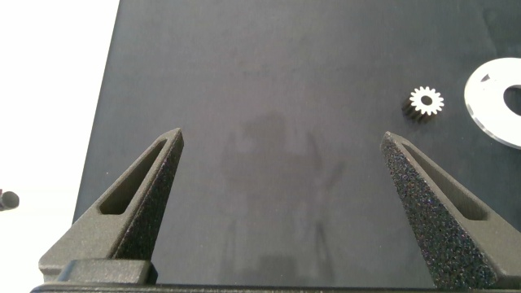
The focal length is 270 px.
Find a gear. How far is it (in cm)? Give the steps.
Position in the image: (422, 106)
Endpoints: (412, 118), (435, 91)
Span in the image = sqrt((435 - 412)^2 + (118 - 91)^2) = 35 px
True span: about 4.5 cm
Distance from the camera = focal length * true span / span in the image = 270 * 4.5 / 35 = 34.7 cm
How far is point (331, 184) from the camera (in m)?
0.336
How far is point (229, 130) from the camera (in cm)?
37.0
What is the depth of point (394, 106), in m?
0.368
